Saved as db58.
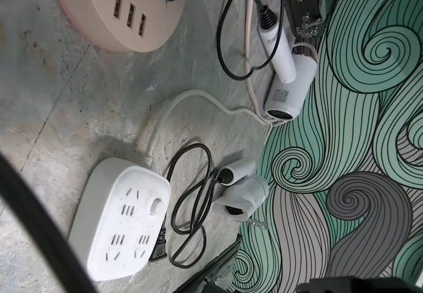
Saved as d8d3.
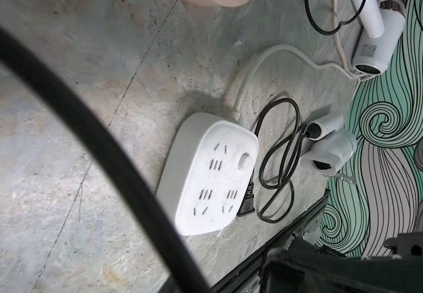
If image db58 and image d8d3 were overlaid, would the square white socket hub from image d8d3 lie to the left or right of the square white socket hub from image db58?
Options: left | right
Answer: right
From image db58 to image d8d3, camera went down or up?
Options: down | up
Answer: down
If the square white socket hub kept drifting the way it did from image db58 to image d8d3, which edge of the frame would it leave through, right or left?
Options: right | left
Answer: right
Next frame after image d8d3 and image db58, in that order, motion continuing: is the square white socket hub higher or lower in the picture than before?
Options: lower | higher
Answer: lower
